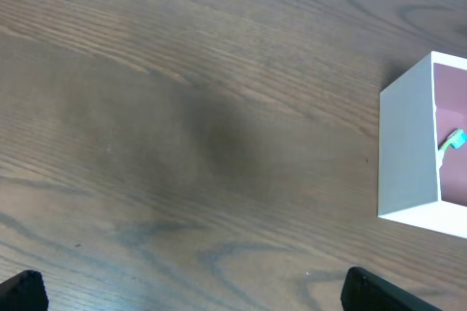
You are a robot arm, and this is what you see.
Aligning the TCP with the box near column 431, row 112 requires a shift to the right.
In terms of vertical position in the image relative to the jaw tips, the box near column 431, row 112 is further up.
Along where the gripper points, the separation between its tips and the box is 26.9 cm.
